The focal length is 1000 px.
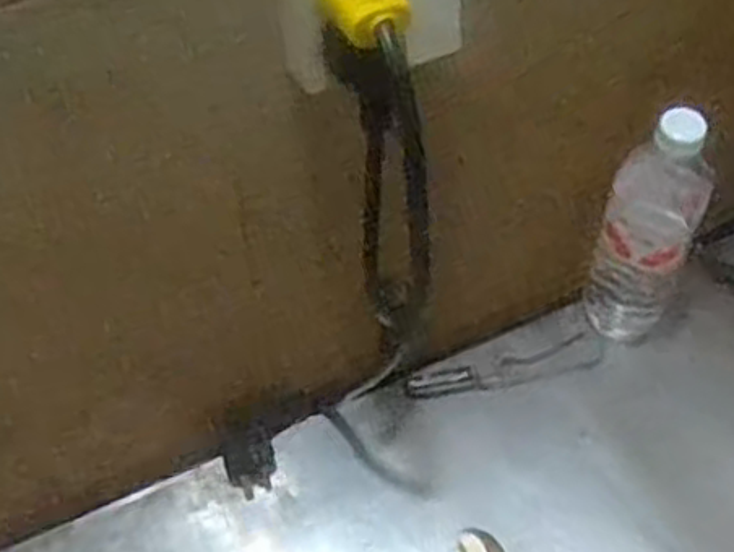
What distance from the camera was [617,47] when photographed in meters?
0.982

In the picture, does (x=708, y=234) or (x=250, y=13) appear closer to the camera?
(x=250, y=13)

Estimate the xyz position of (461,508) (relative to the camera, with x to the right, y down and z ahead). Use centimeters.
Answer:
(7.1, 17.4, 74.6)

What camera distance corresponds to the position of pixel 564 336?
846 mm

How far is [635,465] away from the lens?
0.767m

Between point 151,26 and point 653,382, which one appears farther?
point 653,382

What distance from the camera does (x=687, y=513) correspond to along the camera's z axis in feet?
2.441

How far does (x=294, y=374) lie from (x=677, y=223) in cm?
31.6

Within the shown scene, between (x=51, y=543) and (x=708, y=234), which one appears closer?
(x=51, y=543)

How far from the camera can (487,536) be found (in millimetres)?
714

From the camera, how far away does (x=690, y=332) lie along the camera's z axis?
0.828 meters

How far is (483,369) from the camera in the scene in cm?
81.8

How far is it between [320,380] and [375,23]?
403mm

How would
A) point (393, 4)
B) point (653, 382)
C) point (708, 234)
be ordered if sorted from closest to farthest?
point (393, 4) < point (653, 382) < point (708, 234)

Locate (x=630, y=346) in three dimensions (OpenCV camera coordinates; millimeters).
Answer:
(220, 59, 827)

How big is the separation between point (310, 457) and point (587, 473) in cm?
21.2

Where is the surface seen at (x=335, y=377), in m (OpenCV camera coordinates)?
(-0.025, 0.081, 0.801)

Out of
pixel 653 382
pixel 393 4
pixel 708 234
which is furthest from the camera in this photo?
pixel 708 234

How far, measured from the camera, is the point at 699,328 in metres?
0.833

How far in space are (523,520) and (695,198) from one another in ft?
0.880

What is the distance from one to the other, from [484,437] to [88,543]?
310mm

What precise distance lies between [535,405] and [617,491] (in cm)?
9.3

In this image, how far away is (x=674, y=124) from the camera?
2.141ft
